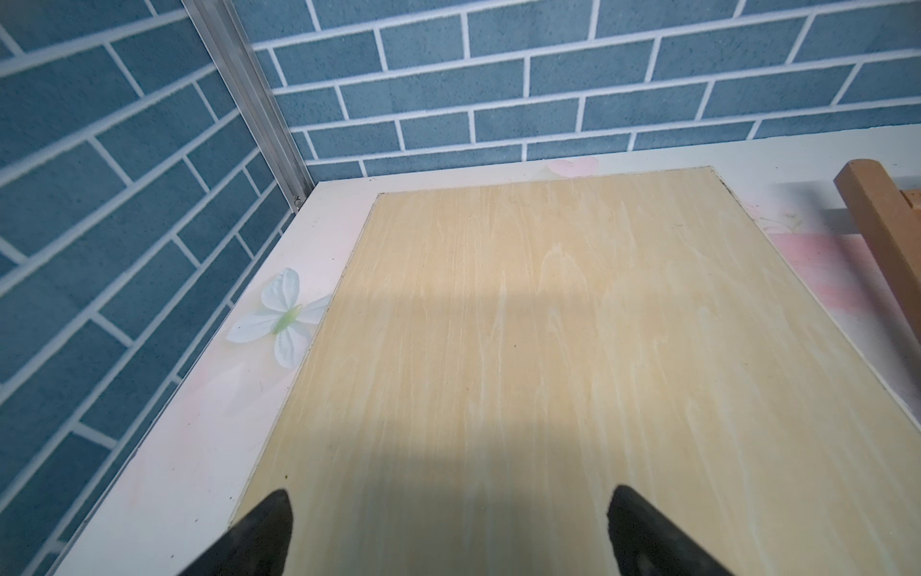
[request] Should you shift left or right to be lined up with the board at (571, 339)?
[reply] right
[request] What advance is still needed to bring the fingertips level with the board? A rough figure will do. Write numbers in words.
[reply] ten centimetres
